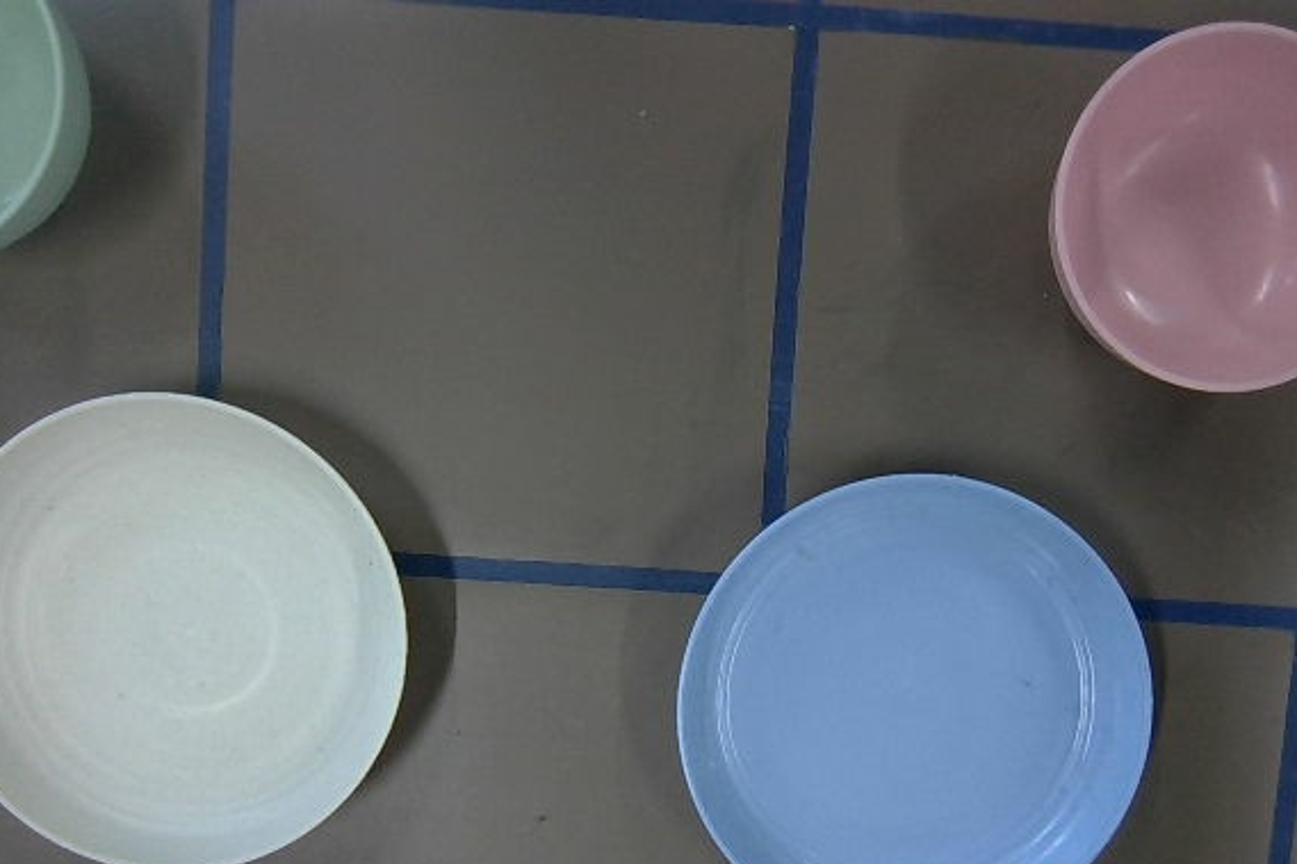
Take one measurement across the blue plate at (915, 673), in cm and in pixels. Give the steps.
Actual span ≈ 20.0 cm
Opposite edges: (680, 708), (1149, 708)
Span in the image = 1149 - 680 = 469 px
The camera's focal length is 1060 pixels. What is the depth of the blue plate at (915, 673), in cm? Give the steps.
Distance from the camera = focal length * actual span / span in the image = 1060 * 20.0 / 469 = 45.2 cm
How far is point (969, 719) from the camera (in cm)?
46.9
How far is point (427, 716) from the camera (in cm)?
47.0
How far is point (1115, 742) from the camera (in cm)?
45.8
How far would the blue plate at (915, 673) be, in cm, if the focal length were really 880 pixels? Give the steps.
Distance from the camera = focal length * actual span / span in the image = 880 * 20.0 / 469 = 37.5 cm
